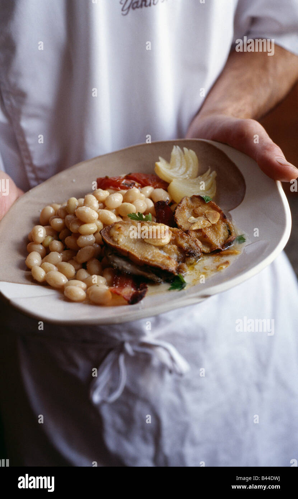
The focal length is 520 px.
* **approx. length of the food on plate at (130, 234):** 0.18 m
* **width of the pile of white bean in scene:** 0.09 m
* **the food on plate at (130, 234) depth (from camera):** 0.47 m
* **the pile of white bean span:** 0.14 m
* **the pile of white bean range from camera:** 0.48 m
